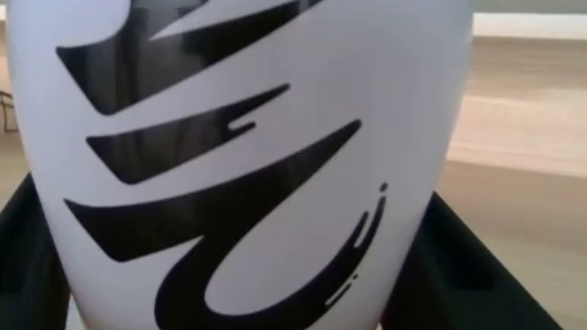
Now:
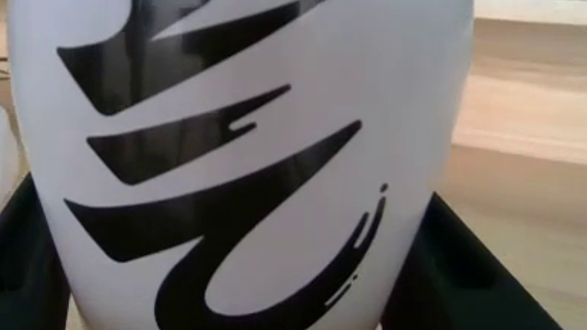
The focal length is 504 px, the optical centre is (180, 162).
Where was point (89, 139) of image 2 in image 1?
on the gripper
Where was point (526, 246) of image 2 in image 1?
hidden
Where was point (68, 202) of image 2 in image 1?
on the gripper
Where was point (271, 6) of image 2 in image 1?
moved
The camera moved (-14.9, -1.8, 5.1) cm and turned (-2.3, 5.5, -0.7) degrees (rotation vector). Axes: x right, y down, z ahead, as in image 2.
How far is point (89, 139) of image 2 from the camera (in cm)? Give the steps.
Match in image 1: it moves with the camera, so can't triangulate
Depth ≈ 7.0 cm
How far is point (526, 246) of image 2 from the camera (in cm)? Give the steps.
Match in image 1: hidden, so can't triangulate
Depth ≈ 35.8 cm
